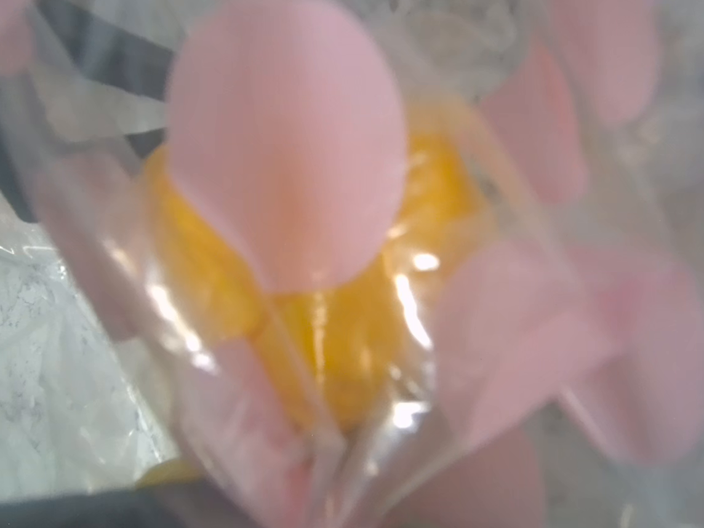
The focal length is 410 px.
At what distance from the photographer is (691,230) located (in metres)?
0.075

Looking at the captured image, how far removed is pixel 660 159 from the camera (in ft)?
0.254

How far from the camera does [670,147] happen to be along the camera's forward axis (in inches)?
3.01

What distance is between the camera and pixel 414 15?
0.332 feet

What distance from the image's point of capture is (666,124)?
7.7 cm

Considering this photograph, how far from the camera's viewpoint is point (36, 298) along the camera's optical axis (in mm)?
217

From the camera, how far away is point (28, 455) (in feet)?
0.743

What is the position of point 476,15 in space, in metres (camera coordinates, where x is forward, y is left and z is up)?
(0.094, -0.027, 0.051)

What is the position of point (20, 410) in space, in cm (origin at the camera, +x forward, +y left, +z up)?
(23.0, 19.6, -8.1)

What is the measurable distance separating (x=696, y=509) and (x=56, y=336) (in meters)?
0.256

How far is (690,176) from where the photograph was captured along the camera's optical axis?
7.5 centimetres

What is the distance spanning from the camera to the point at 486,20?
9.2 cm

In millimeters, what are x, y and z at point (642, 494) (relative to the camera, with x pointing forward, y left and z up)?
(80, -53, -40)
